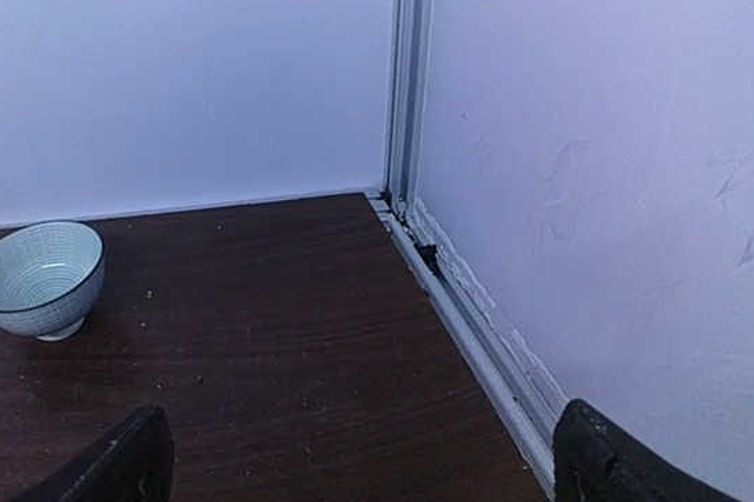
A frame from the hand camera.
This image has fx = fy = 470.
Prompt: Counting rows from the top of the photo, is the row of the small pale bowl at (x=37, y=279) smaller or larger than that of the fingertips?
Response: smaller

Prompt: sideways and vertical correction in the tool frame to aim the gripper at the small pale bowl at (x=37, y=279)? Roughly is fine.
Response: 254mm to the left, then 105mm down

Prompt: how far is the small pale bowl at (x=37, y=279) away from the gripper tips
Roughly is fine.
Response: 335mm

